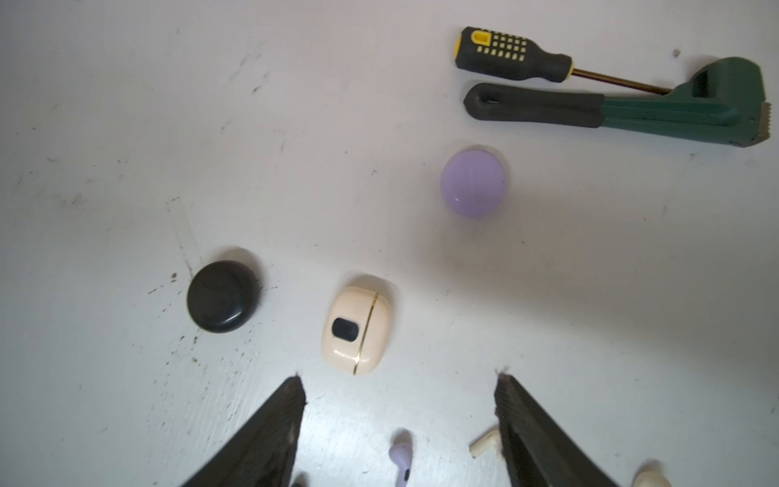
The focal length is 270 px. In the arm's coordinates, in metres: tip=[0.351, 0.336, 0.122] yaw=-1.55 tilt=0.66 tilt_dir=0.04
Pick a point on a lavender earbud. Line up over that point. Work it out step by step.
Lavender earbud: pixel (401, 457)
Going straight down, the gripper lands at: (398, 338)
Error right in the image ≈ 0.002 m
Error up in the image ≈ -0.070 m
Image right, in the arm's axes = (cos(yaw), sin(yaw)) = (cos(-1.55), sin(-1.55)) = (0.021, -1.000)
Image up, in the arm's axes = (-sin(yaw), cos(yaw)) = (1.000, 0.021)
Move = error right · image right + error up · image up = 0.002 · (0.021, -1.000) + (-0.070) · (1.000, 0.021) = (-0.070, -0.003) m
Goal = tip + move = (0.351, 0.336) + (-0.070, -0.003) = (0.281, 0.333) m
Length of the move = √((-0.070)² + (-0.003)²) = 0.070 m
Lined up before the move (within 0.02 m)? 0.070 ≥ 0.02, so no
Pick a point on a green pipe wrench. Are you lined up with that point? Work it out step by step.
Green pipe wrench: pixel (674, 110)
Going straight down, the gripper lands at: (398, 338)
Error right in the image ≈ 0.212 m
Error up in the image ≈ 0.159 m
Image right, in the arm's axes = (cos(yaw), sin(yaw)) = (cos(-1.55), sin(-1.55)) = (0.021, -1.000)
Image up, in the arm's axes = (-sin(yaw), cos(yaw)) = (1.000, 0.021)
Move = error right · image right + error up · image up = 0.212 · (0.021, -1.000) + 0.159 · (1.000, 0.021) = (0.163, -0.209) m
Goal = tip + move = (0.351, 0.336) + (0.163, -0.209) = (0.514, 0.127) m
Length of the move = √(0.163² + (-0.209)²) = 0.265 m
Lined up (within 0.02 m)? 0.265 ≥ 0.02, so no
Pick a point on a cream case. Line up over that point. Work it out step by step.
Cream case: pixel (356, 330)
Going straight down, the gripper lands at: (398, 338)
Error right in the image ≈ -0.028 m
Error up in the image ≈ 0.009 m
Image right, in the arm's axes = (cos(yaw), sin(yaw)) = (cos(-1.55), sin(-1.55)) = (0.021, -1.000)
Image up, in the arm's axes = (-sin(yaw), cos(yaw)) = (1.000, 0.021)
Move = error right · image right + error up · image up = -0.028 · (0.021, -1.000) + 0.009 · (1.000, 0.021) = (0.008, 0.028) m
Goal = tip + move = (0.351, 0.336) + (0.008, 0.028) = (0.359, 0.364) m
Length of the move = √(0.008² + 0.028²) = 0.029 m
Lined up before the move (within 0.02 m)? 0.029 ≥ 0.02, so no
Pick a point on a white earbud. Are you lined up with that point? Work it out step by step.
White earbud: pixel (485, 444)
Going straight down, the gripper lands at: (398, 338)
Error right in the image ≈ 0.061 m
Error up in the image ≈ -0.066 m
Image right, in the arm's axes = (cos(yaw), sin(yaw)) = (cos(-1.55), sin(-1.55)) = (0.021, -1.000)
Image up, in the arm's axes = (-sin(yaw), cos(yaw)) = (1.000, 0.021)
Move = error right · image right + error up · image up = 0.061 · (0.021, -1.000) + (-0.066) · (1.000, 0.021) = (-0.065, -0.062) m
Goal = tip + move = (0.351, 0.336) + (-0.065, -0.062) = (0.286, 0.274) m
Length of the move = √((-0.065)² + (-0.062)²) = 0.090 m
Lined up (within 0.02 m)? 0.090 ≥ 0.02, so no
